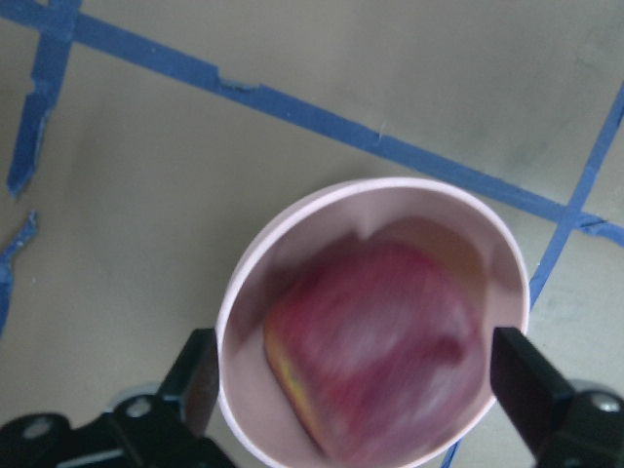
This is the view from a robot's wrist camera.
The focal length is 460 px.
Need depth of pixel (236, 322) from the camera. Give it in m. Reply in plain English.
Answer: Pixel (236, 322) lies at roughly 0.170 m from the camera.
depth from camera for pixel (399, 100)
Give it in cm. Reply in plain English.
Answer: Looking through the camera, pixel (399, 100) is about 19.5 cm away.
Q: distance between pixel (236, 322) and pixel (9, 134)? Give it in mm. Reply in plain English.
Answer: Measured point to point, pixel (236, 322) and pixel (9, 134) are 104 mm apart.
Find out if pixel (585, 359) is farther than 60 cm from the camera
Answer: No
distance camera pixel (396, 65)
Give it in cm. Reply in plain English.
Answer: The z-distance from the camera to pixel (396, 65) is 19.0 cm.
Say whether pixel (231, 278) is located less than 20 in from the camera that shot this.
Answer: Yes
